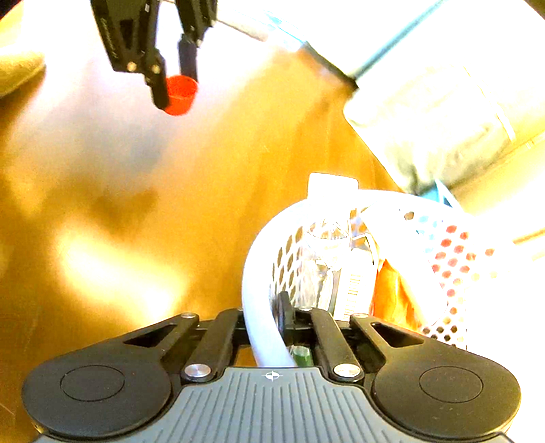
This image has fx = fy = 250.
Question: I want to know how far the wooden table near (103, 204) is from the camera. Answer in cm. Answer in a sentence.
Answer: The wooden table near (103, 204) sits about 22.8 cm away.

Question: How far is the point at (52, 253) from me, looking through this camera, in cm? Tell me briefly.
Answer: 18.2 cm, roughly.

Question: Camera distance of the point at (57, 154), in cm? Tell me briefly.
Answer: 21.2 cm.

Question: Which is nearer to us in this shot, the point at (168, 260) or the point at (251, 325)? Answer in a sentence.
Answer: The point at (251, 325) is in front.

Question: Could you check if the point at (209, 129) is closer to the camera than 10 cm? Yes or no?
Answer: no

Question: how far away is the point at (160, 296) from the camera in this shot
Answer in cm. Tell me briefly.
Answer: 23.0 cm or so.

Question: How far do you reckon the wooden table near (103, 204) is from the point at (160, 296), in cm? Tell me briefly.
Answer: Approximately 11.3 cm.

